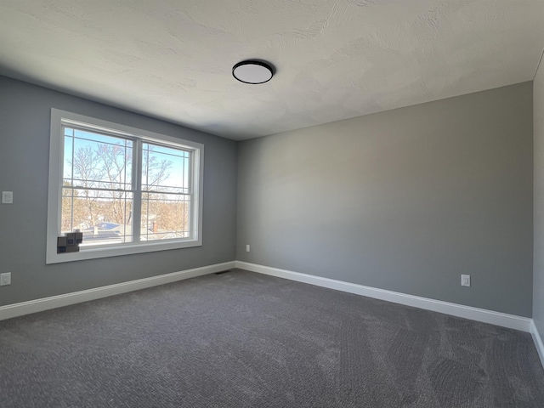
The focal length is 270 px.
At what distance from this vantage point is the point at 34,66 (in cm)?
258

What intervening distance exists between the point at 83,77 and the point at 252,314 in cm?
314

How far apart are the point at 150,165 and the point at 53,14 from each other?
243 cm

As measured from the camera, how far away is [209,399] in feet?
5.50

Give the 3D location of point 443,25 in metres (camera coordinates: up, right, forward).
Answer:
(1.31, 1.26, 1.94)

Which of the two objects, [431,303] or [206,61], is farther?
[431,303]

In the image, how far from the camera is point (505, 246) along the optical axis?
281 cm

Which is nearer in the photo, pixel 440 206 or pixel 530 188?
pixel 530 188

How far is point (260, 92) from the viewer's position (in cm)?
311

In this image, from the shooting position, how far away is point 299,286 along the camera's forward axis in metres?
4.11

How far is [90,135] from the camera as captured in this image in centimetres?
350

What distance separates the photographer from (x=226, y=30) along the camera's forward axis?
2029mm

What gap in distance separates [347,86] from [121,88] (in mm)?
2551

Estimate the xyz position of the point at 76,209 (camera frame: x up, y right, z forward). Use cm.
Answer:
(-7, -248, 337)

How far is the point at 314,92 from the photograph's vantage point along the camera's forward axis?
3.08 meters

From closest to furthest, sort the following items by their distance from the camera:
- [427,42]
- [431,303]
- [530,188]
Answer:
[427,42]
[530,188]
[431,303]

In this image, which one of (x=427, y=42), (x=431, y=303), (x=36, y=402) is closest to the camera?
(x=36, y=402)

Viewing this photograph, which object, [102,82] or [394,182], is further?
[394,182]

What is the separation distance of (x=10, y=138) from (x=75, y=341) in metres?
2.23

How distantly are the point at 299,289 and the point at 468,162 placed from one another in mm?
2708

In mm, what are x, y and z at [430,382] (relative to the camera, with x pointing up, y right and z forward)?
(-1255, 1117, 1867)

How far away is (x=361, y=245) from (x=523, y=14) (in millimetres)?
2774

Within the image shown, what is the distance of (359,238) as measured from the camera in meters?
3.83
